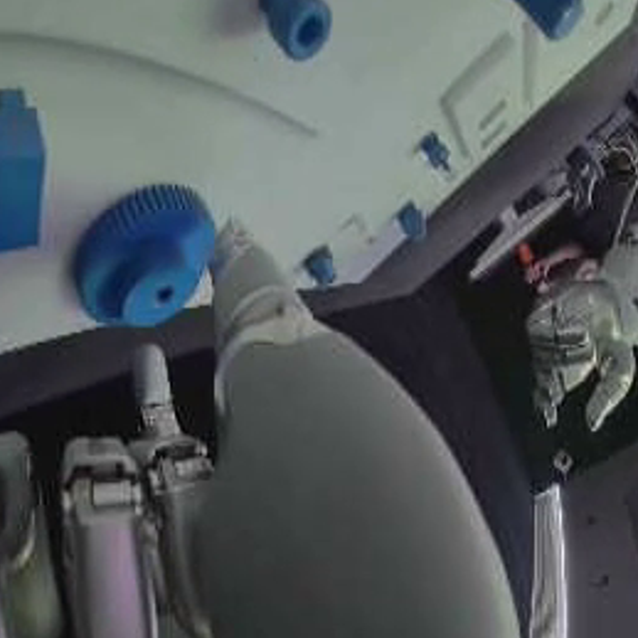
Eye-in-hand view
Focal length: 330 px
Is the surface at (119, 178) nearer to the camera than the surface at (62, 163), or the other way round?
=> surface at (62, 163)
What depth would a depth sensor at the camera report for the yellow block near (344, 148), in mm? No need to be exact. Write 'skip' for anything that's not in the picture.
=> skip
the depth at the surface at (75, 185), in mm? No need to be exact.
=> 85
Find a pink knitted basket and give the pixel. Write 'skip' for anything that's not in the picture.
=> skip
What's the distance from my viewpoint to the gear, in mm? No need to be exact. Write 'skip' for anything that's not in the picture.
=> 110
